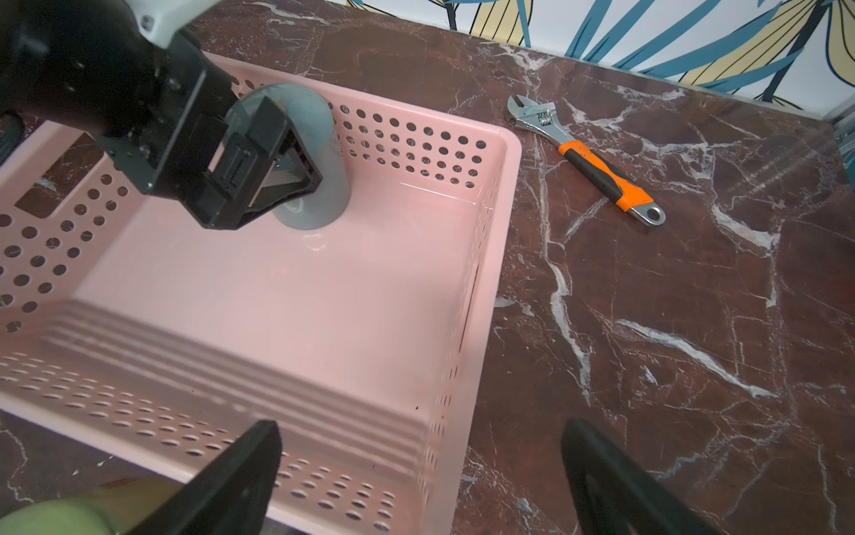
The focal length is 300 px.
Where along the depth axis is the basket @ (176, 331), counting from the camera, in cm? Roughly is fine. 24
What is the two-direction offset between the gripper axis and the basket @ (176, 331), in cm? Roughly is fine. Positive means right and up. -20, -7
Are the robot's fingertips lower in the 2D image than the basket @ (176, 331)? yes
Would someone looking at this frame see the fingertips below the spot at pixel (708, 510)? no
